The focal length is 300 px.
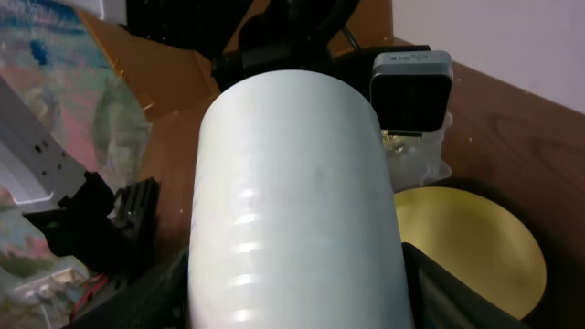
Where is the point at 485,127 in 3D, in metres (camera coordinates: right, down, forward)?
(0.328, -0.059, 0.493)

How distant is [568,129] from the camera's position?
1.447ft

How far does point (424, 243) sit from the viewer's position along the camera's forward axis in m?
0.361

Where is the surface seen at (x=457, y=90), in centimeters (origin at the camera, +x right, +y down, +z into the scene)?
(34.1, -14.6, 59.9)

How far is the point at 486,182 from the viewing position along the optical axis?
0.407 meters

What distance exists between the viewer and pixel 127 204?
0.557 meters

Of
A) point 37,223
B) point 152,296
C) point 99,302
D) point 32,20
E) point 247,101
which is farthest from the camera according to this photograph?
point 32,20

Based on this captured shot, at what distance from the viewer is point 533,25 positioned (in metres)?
0.481

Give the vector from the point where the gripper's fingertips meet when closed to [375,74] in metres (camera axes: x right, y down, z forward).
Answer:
(0.047, -0.083, 0.066)

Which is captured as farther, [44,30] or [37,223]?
[44,30]

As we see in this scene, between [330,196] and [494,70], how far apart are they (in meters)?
0.674

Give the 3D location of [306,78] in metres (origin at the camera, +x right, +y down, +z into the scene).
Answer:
(0.005, -0.027, 0.094)

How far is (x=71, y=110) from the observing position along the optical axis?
2.956ft

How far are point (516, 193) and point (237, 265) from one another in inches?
17.24

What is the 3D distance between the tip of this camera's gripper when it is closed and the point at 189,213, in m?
0.473

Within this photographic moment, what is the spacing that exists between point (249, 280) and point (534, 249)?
35.4cm

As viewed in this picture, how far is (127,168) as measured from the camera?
40.72 inches

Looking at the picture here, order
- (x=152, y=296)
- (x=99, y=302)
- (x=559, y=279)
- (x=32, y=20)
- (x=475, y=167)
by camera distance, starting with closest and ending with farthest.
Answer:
(x=152, y=296)
(x=559, y=279)
(x=99, y=302)
(x=475, y=167)
(x=32, y=20)

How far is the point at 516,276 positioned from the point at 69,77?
3.684 feet

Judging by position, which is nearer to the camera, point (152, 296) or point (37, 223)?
point (152, 296)

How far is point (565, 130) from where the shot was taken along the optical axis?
1.451 feet

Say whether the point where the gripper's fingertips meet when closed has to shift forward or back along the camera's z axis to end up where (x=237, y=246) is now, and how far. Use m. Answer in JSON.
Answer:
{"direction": "back", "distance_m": 0.021}

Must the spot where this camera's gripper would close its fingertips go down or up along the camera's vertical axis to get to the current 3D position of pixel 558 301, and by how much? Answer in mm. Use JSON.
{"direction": "down", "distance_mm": 97}

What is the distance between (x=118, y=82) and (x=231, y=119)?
1043mm

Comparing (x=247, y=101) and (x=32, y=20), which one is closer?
(x=247, y=101)

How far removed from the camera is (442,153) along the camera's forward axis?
475 mm

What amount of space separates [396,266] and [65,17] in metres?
1.094
